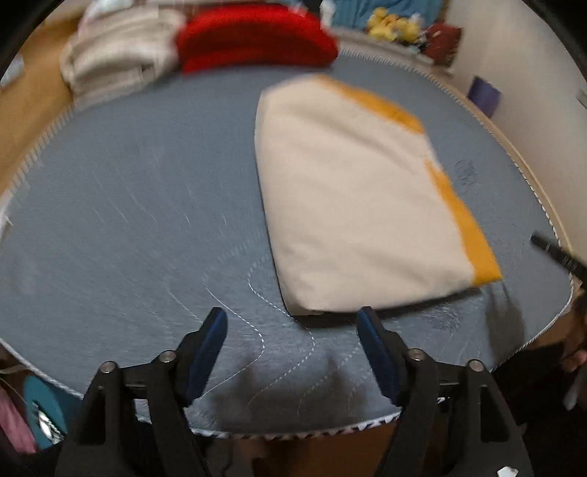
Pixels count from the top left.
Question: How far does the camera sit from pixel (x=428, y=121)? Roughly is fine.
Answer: 20 inches

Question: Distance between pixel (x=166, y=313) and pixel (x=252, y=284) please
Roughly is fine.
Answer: 4 inches

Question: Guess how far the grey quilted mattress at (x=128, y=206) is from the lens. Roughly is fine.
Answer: 10 inches

